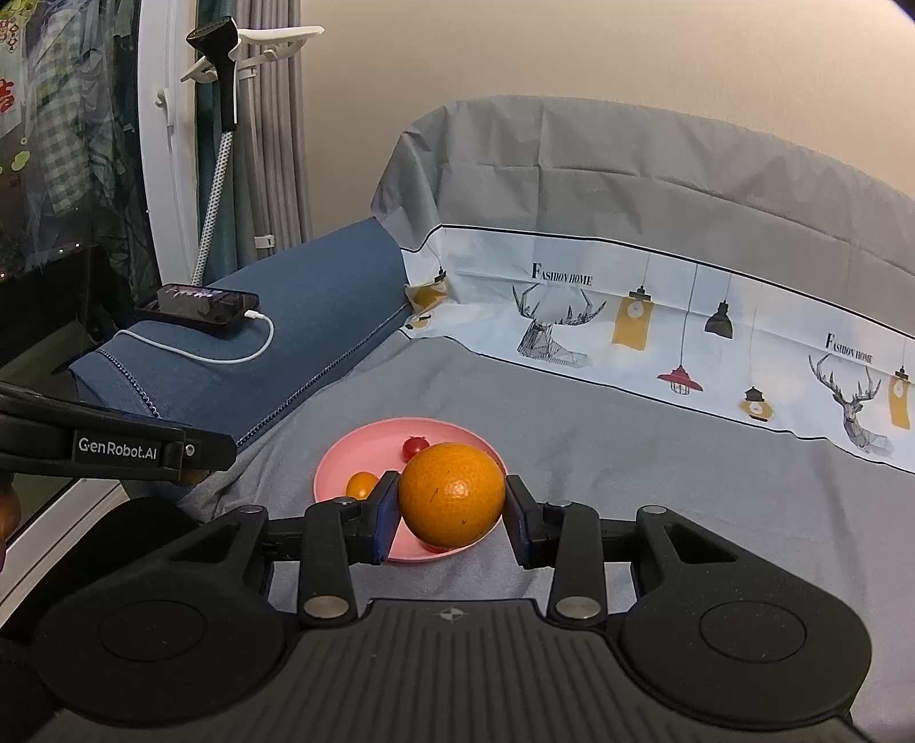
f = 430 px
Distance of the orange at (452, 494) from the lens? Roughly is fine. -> 12 centimeters.
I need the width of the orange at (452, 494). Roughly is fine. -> 3 centimeters.
